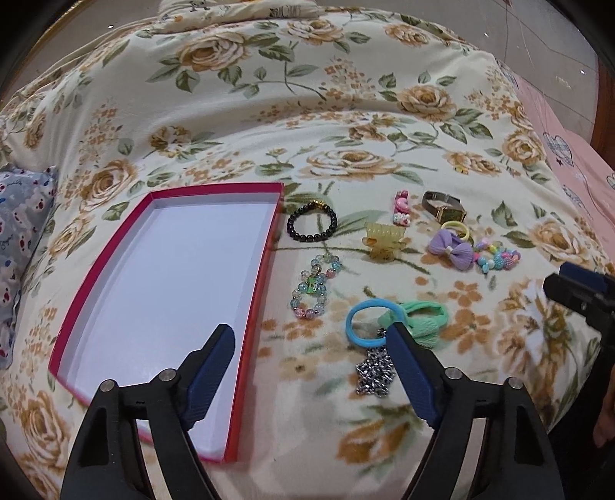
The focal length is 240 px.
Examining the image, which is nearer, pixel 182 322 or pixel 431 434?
pixel 431 434

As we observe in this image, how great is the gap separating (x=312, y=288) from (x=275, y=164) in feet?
0.85

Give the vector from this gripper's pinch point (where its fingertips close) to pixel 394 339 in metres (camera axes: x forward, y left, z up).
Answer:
(-0.029, -0.039, -0.001)

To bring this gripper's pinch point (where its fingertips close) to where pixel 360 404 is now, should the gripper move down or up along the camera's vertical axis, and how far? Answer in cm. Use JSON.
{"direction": "down", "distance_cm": 5.6}

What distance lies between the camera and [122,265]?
226 mm

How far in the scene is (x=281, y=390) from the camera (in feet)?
0.47

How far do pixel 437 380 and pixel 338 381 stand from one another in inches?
3.62

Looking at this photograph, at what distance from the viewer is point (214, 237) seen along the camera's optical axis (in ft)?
0.83

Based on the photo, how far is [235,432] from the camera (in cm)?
11.1

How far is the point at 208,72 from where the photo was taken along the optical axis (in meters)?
0.37

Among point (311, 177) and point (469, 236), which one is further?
point (311, 177)

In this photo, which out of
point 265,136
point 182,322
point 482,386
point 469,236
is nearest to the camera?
point 482,386

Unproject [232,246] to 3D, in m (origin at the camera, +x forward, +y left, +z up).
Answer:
(0.244, 0.084, 0.019)

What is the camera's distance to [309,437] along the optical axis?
118mm

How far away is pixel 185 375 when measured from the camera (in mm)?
71

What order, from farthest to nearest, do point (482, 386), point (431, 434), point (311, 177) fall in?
point (311, 177) → point (431, 434) → point (482, 386)

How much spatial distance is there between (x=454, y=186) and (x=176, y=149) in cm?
56.1

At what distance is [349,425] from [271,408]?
0.05 m

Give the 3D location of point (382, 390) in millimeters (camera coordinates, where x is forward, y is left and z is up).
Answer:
(137, -47, -85)

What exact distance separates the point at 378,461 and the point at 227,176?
0.42 m

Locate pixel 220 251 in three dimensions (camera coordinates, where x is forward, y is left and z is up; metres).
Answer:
(0.239, 0.097, 0.013)

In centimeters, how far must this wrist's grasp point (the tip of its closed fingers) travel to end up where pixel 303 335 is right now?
4.7

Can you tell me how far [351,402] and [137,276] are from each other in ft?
0.82

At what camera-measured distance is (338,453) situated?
10.6 cm

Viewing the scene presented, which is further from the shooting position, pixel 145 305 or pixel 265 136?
pixel 265 136

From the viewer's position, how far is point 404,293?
0.19 meters

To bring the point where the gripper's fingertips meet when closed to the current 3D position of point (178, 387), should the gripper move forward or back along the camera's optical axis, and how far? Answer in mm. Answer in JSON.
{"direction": "back", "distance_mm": 65}
